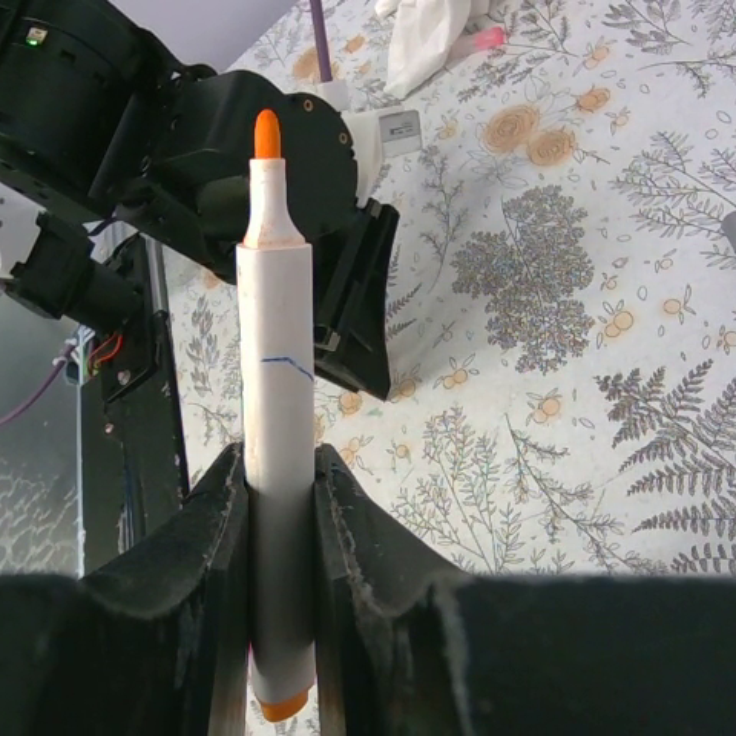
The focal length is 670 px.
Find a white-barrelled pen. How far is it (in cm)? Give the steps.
Pixel: (275, 253)
Opposite edges: (243, 416), (312, 415)
Size in pixels = sqrt((312 - 243)**2 + (416 - 415)**2) = 69 px
Physical size ~ 1.2 cm
Distance = focal length * physical size / size in pixels = 670 * 1.2 / 69 = 11.7 cm
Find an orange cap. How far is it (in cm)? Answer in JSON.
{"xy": [266, 123], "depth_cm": 11.6}
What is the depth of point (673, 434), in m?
0.318
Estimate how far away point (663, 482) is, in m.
0.313
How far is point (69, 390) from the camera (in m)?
0.699
